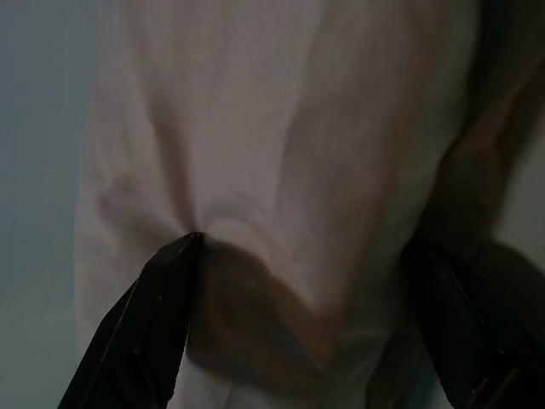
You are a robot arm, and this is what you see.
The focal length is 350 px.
distance from camera to the spot at pixel (x=152, y=196):
0.12 meters
real distance the spot at pixel (x=202, y=112) to the spot at pixel (x=220, y=269):
0.04 meters
the spot at pixel (x=519, y=268) depth (from camera):
0.09 meters
the spot at pixel (x=519, y=268)–the spot at pixel (x=196, y=172) distance:
0.09 meters
